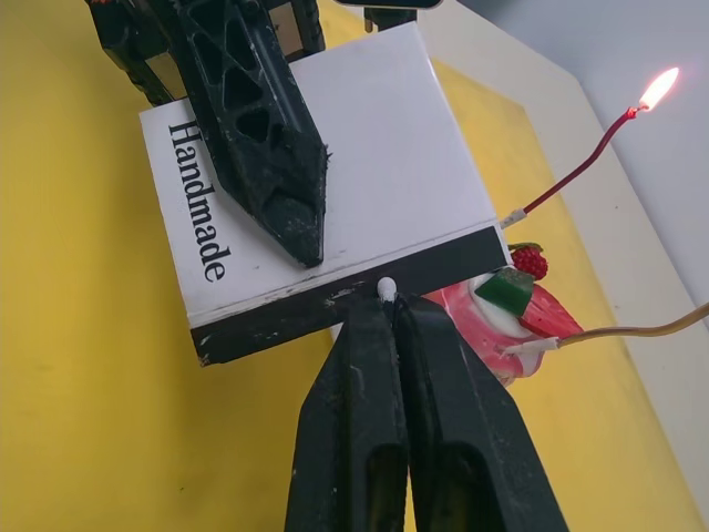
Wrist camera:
Seen from the camera, the spot at pixel (453, 268) lies at a depth of 12 cm.
For the spot at pixel (492, 256) versus the spot at pixel (167, 476), the deeper object is the spot at pixel (167, 476).
The front-to-back separation from the spot at pixel (356, 228) back to the spot at pixel (156, 327) is 6 cm.
From the spot at pixel (156, 327) to the spot at pixel (167, 476) it is 6 cm.
The camera sees the spot at pixel (253, 51) at a depth of 11 cm.
Looking through the camera, the spot at pixel (161, 386) is about 17 cm away.
